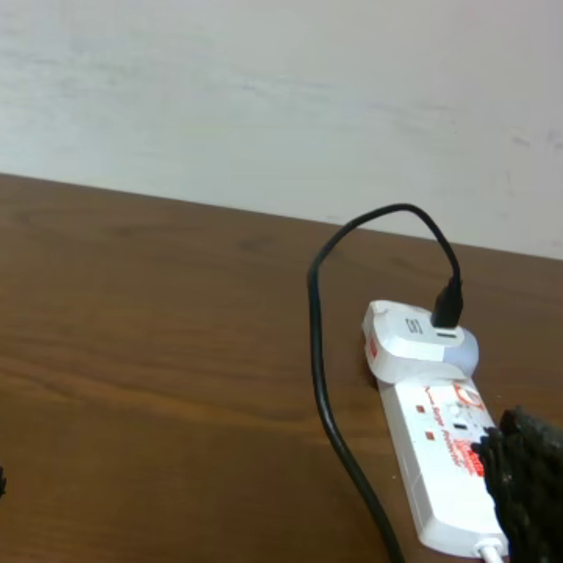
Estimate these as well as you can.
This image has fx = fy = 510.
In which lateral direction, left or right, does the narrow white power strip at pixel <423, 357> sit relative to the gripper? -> right
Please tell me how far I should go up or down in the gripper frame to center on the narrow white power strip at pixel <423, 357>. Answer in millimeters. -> down: 118 mm
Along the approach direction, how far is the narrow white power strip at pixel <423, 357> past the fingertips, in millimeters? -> approx. 218 mm
